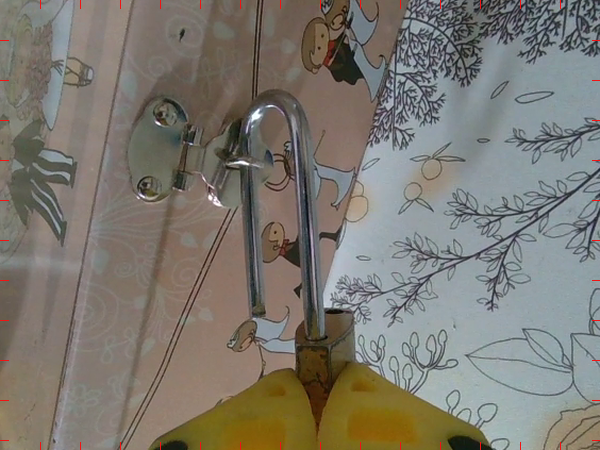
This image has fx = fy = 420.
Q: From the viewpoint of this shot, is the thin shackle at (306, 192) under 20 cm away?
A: yes
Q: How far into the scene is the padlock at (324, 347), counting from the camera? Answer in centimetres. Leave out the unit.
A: 8.7
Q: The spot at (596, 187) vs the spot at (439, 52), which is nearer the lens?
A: spot at (596, 187)
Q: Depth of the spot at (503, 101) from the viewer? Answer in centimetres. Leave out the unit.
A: 11.4
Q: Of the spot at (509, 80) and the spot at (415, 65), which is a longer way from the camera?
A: spot at (415, 65)
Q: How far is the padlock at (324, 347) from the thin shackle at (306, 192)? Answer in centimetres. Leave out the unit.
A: 3.3
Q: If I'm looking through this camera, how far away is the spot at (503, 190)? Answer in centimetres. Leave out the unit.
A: 11.3
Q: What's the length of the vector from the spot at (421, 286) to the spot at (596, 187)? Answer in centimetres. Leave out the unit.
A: 5.3
